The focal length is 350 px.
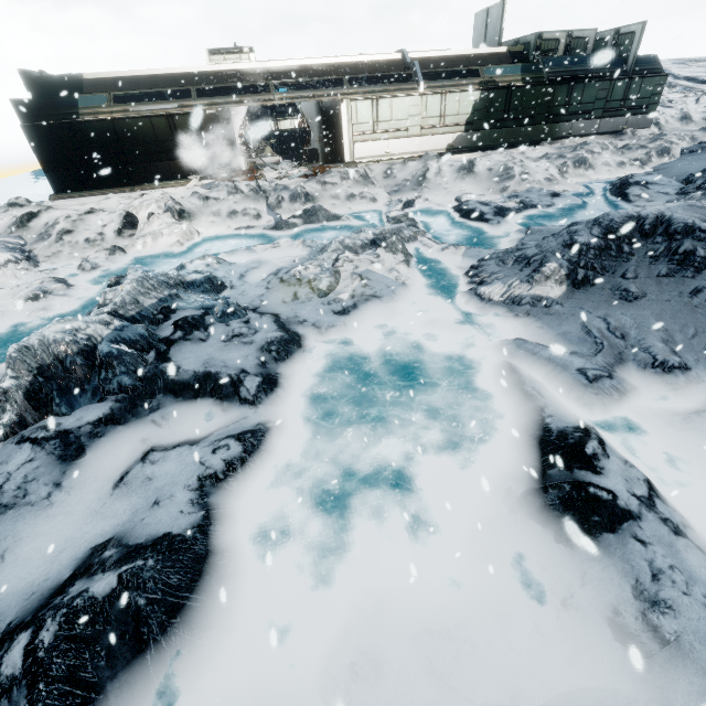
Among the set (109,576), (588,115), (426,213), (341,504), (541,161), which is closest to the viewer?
(109,576)

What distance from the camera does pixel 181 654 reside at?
2953mm

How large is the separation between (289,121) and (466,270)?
2161 cm

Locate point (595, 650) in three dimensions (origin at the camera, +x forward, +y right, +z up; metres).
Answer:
(2.83, 1.94, -2.38)

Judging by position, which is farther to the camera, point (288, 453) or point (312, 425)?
point (312, 425)

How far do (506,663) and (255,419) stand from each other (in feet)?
12.2

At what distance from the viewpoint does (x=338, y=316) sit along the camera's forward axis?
721 centimetres

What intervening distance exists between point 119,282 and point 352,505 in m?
7.79

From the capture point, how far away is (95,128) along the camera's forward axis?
15.6 meters

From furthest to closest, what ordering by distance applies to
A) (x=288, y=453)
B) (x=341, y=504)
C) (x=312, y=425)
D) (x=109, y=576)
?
(x=312, y=425), (x=288, y=453), (x=341, y=504), (x=109, y=576)

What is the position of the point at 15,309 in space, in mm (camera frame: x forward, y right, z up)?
(8656, -8264, 1069)

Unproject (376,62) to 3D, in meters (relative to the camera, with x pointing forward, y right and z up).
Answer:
(18.64, 1.25, 15.35)

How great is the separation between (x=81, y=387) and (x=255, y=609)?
13.6ft

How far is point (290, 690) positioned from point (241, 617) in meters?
0.73

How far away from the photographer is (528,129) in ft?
64.0

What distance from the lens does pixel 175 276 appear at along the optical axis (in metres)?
8.05

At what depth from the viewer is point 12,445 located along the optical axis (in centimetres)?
471

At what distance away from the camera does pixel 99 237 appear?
12.2 meters

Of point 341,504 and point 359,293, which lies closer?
point 341,504

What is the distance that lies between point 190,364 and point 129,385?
0.89 m

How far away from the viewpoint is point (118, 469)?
4.50 metres

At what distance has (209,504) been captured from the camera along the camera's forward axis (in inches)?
155

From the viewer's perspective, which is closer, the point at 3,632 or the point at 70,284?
the point at 3,632
